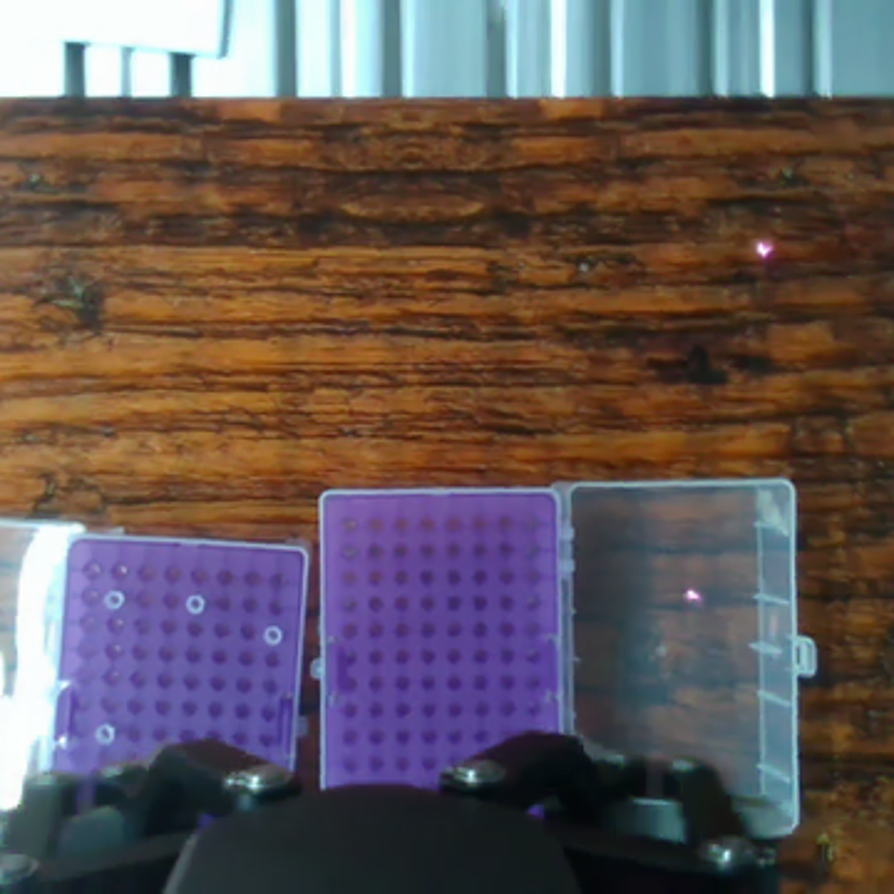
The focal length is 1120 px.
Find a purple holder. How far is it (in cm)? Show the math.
Location: (443, 569)
Edges: (321, 638), (559, 638)
Apparent size = 559 − 321 = 238 px
Physical size ≈ 8.1 cm
Depth = focal length × physical size ÷ apparent size = 1120 × 8.1 ÷ 238 = 38.1 cm
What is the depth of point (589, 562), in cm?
42.4
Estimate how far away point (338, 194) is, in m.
0.428
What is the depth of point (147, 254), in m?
0.427
